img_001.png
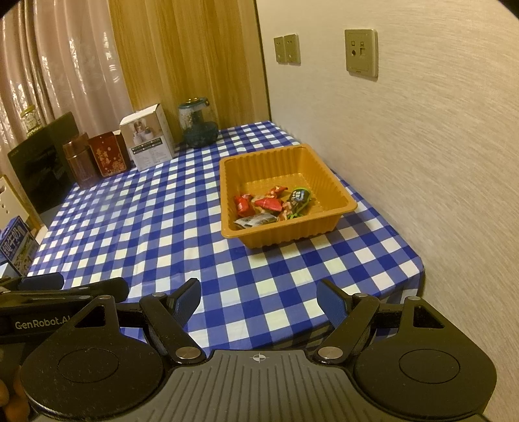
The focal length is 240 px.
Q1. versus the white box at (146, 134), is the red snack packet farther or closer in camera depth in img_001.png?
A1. Closer

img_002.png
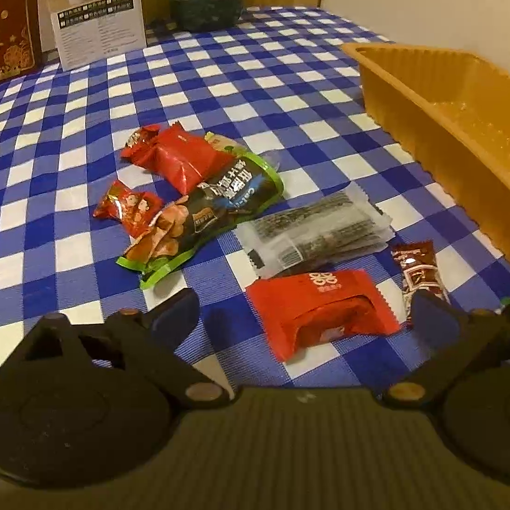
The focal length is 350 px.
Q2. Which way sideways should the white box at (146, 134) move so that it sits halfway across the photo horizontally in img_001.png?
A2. Right

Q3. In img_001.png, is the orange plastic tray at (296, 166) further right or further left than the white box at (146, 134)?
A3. Right

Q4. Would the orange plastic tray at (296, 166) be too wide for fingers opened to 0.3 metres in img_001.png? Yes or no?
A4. No

